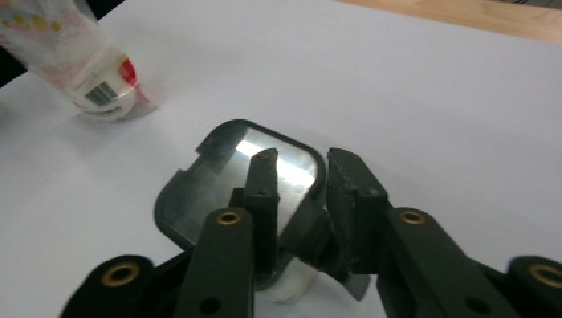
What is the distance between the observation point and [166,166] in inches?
10.98

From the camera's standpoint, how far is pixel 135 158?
0.29m

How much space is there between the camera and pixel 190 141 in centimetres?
28.9

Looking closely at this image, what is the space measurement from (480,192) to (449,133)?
53mm

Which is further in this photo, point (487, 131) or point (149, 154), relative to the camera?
point (149, 154)

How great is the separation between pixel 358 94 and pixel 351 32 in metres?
0.10

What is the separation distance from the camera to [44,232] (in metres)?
0.27

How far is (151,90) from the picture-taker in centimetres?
34.8

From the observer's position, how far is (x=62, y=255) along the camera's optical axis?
25.2cm

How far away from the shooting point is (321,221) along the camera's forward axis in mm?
110

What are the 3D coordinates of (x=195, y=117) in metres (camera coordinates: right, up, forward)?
(-0.090, 0.044, 0.306)

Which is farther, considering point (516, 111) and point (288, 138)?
point (516, 111)

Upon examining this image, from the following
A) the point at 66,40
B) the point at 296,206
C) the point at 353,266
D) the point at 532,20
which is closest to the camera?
the point at 353,266

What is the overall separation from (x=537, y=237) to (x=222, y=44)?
35.6cm

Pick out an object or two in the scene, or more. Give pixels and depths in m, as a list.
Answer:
- container (207, 187): 0.151 m

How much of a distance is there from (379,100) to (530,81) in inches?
4.60

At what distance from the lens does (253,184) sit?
0.08m

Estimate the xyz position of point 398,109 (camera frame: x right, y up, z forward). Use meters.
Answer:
(0.102, 0.043, 0.249)
